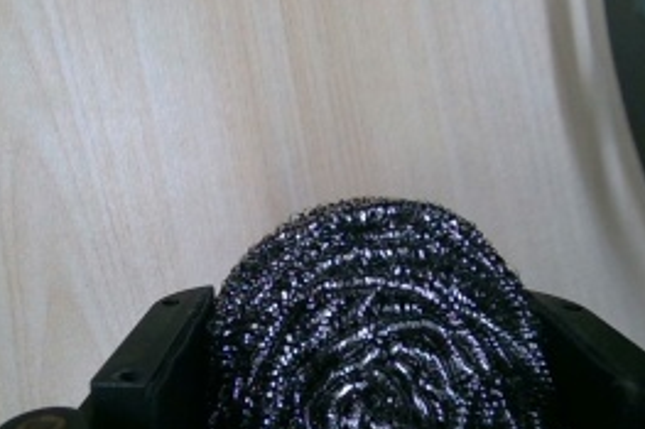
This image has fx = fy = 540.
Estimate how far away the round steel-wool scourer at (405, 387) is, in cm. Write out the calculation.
Physical size ≈ 4.4 cm
Opposite edges: (221, 387), (550, 387)
Apparent size = 550 - 221 = 329 px
Distance from the camera = focal length × physical size / apparent size = 540 × 4.4 / 329 = 7.2 cm
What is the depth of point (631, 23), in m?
0.136
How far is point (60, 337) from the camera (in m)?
0.152
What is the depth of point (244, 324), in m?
0.072
